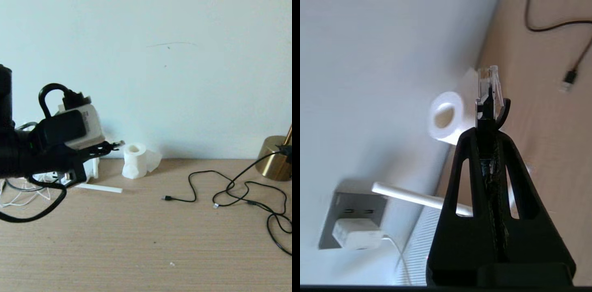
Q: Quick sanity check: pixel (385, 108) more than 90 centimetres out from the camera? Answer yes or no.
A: no
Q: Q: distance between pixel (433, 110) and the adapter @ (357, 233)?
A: around 22.6 centimetres
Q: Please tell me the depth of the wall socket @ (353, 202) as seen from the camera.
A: around 42.8 centimetres
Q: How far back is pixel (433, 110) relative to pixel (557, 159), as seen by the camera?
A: around 5.5 centimetres
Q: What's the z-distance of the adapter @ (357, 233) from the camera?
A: around 41.5 centimetres
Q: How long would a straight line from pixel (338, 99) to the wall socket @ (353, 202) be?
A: around 16.3 centimetres
